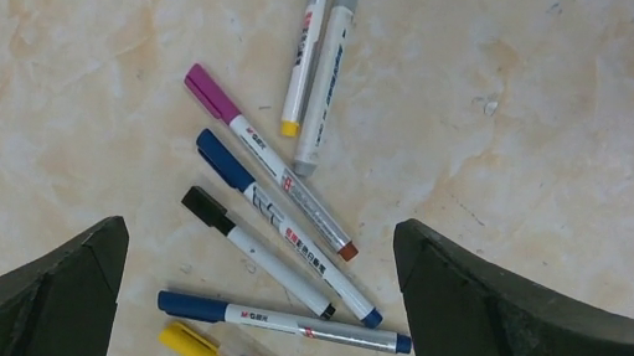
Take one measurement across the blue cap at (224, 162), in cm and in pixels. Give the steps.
Actual span ~ 4.0 cm
Opposite edges: (199, 135), (246, 186)
Span in pixels = sqrt((246 - 199)**2 + (186 - 135)**2) = 69 px
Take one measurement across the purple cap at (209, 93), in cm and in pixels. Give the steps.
Actual span ~ 3.8 cm
Opposite edges: (190, 71), (231, 119)
Span in pixels = sqrt((231 - 190)**2 + (119 - 71)**2) = 63 px
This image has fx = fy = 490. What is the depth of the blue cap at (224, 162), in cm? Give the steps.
Depth = focal length * actual span / span in pixels = 490 * 4.0 / 69 = 28.4 cm
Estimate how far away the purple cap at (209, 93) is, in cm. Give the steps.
Depth = focal length * actual span / span in pixels = 490 * 3.8 / 63 = 29.6 cm
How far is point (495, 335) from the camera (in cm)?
8.5
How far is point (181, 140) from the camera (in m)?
0.29
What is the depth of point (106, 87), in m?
0.31
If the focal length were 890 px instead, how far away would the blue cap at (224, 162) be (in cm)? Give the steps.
Depth = focal length * actual span / span in pixels = 890 * 4.0 / 69 = 51.6 cm
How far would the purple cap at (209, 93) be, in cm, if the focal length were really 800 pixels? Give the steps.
Depth = focal length * actual span / span in pixels = 800 * 3.8 / 63 = 48.3 cm
